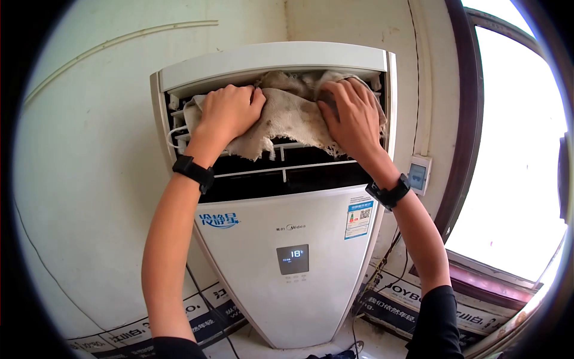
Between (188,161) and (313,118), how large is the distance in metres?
0.200

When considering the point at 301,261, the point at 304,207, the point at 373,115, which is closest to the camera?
the point at 373,115

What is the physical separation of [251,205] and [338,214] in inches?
7.40

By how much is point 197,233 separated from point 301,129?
334 millimetres

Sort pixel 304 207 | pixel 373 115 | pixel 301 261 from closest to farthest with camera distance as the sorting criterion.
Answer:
pixel 373 115 → pixel 304 207 → pixel 301 261

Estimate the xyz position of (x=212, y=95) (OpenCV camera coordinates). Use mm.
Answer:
(-127, -135, 256)

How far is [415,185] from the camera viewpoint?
0.530 meters

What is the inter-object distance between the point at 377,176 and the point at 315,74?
202mm

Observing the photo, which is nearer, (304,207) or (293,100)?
(293,100)

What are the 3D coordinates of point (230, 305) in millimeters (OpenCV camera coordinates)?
(-373, 788, 883)

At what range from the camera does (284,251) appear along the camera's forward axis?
1.377ft

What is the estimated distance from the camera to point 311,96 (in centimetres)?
29.4

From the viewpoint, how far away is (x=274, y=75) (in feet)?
0.933

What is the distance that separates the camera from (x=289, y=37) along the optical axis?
727 millimetres

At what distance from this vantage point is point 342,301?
0.574 meters

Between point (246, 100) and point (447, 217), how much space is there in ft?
2.506

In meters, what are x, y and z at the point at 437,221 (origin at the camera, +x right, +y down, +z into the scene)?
(0.575, 0.169, 0.533)

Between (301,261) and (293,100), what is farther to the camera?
(301,261)

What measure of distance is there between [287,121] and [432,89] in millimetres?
529

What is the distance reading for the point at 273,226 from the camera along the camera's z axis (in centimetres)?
38.4

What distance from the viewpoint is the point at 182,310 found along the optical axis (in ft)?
0.539

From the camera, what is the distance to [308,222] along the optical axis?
390 mm
